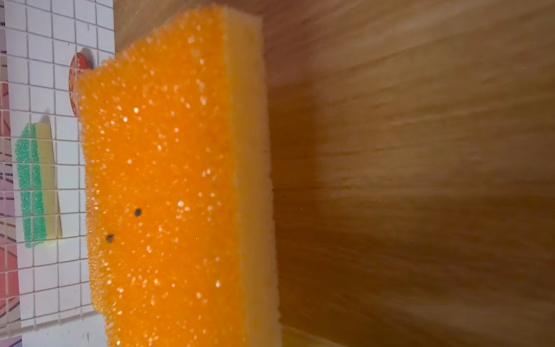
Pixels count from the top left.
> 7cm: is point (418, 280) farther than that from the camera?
Yes
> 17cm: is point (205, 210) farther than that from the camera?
No
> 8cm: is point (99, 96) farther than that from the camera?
Yes
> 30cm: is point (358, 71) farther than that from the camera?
No
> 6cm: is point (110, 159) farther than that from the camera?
Yes
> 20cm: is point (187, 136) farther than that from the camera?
No
